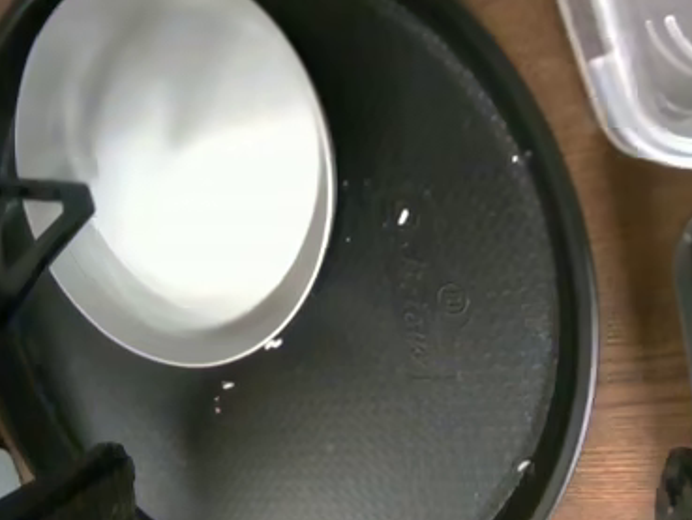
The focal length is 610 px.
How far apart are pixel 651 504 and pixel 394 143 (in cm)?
18.3

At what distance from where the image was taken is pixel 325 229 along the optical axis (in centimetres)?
27.3

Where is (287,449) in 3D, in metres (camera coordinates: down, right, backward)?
(0.097, -0.029, -0.315)

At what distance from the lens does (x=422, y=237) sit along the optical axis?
0.258m

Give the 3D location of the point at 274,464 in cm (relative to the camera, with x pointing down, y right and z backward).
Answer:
(10.7, -3.6, -32.2)

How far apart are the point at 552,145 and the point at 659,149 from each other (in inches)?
3.43

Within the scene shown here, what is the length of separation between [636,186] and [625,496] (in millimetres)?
129

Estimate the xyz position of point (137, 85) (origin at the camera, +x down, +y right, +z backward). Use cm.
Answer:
(-8.6, -10.2, -30.8)

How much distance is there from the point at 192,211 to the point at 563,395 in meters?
0.195

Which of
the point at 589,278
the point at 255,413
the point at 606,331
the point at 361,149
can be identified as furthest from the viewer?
the point at 255,413

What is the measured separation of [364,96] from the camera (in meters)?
0.257

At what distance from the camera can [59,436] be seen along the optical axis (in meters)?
0.394

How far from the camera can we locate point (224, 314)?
315 millimetres

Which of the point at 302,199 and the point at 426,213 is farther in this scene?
the point at 302,199

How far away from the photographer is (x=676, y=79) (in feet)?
0.664

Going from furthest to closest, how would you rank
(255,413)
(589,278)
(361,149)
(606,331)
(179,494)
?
(179,494), (255,413), (361,149), (606,331), (589,278)

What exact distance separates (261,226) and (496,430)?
14.2cm

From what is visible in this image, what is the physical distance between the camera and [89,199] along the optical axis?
0.937 feet

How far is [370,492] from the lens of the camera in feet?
0.976

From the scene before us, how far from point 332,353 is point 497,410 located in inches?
3.19

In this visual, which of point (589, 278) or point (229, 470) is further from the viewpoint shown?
point (229, 470)

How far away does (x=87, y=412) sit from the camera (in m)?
0.380

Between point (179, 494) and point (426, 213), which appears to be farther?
point (179, 494)
